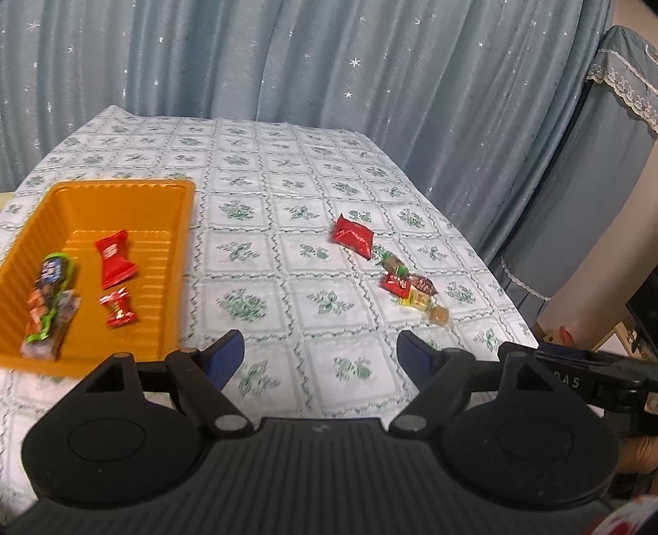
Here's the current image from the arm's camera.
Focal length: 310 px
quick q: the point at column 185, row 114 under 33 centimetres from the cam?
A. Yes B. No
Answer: B
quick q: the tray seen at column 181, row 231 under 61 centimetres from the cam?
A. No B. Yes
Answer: B
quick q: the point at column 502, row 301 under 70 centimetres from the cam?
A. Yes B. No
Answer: A
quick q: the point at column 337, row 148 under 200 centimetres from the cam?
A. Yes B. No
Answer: A
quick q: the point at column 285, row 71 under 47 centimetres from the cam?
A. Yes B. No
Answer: B
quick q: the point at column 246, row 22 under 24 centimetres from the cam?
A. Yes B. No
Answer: B
